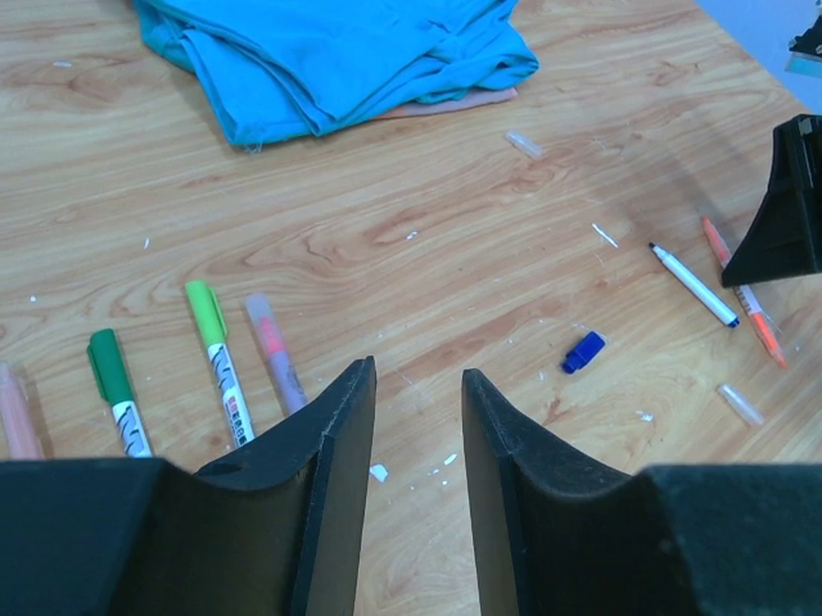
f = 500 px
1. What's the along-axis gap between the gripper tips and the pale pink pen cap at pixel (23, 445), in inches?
Along the gripper's pointing direction, the pale pink pen cap at pixel (23, 445) lies ahead of the fingertips by 0.5 inches.
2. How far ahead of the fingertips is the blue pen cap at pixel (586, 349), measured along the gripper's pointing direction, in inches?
The axial distance from the jaws to the blue pen cap at pixel (586, 349) is 4.3 inches.
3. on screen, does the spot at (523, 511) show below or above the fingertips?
The spot at (523, 511) appears below the fingertips in the picture.
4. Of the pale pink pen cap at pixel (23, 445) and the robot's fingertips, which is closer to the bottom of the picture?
The pale pink pen cap at pixel (23, 445) is nearer the bottom of the picture than the robot's fingertips.
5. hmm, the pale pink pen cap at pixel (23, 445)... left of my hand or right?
To bring the tool in line with the pale pink pen cap at pixel (23, 445), nudge it left.
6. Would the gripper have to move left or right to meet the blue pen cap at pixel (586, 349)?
The blue pen cap at pixel (586, 349) is positioned to the gripper's right.
